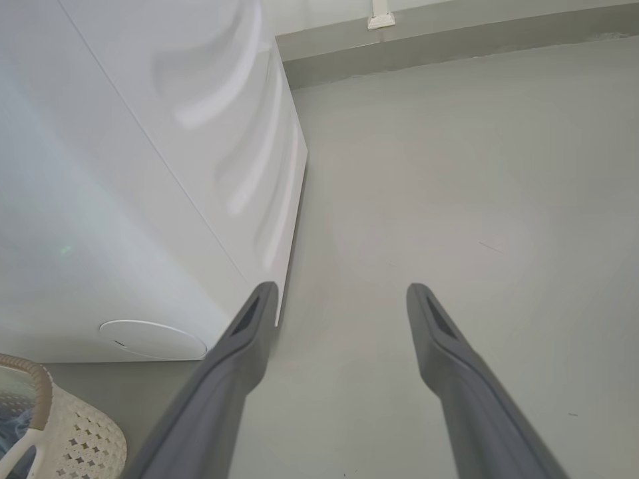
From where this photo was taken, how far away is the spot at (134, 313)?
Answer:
roughly 32.5cm
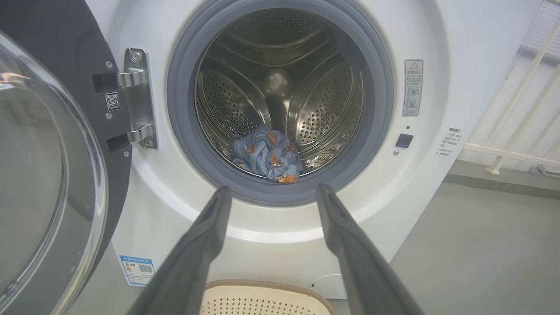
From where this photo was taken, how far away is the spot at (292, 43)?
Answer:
roughly 55.4cm
